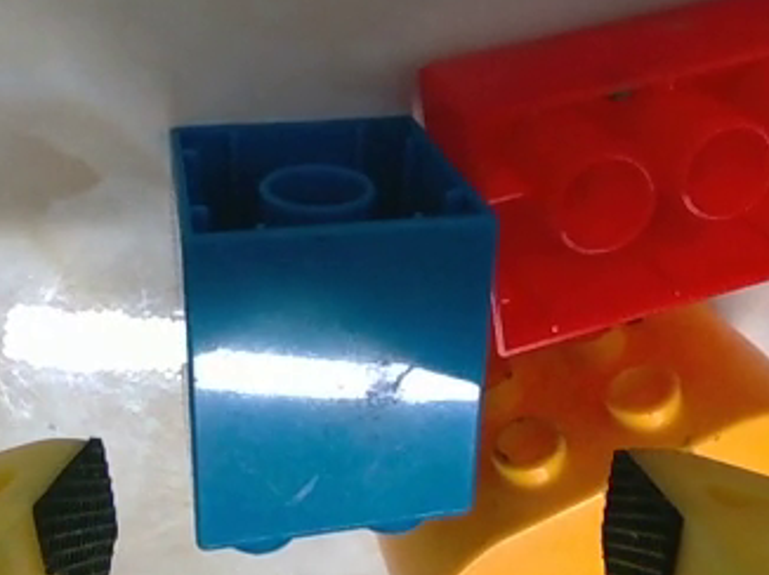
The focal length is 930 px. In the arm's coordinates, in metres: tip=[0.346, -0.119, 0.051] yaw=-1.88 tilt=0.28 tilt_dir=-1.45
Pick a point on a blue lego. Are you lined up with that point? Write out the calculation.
Blue lego: at (333, 236)
Where the gripper would land: (348, 459)
Gap right in the picture: about -0.002 m
Gap up in the picture: about 0.026 m
Picture right, in the arm's axes = (cos(yaw), sin(yaw)) = (cos(-1.88), sin(-1.88)) = (-0.304, -0.953)
Picture up, in the arm's axes = (-sin(yaw), cos(yaw)) = (0.953, -0.304)
Move = gap right * picture right + gap up * picture up = -0.002 * (-0.304, -0.953) + 0.026 * (0.953, -0.304) = (0.025, -0.006) m
Goal = tip + move = (0.346, -0.119) + (0.025, -0.006) = (0.371, -0.125) m
Length of the move = sqrt(0.025^2 + (-0.006)^2) = 0.026 m
Lined up (within 0.02 m)? 0.026 >= 0.02, so no
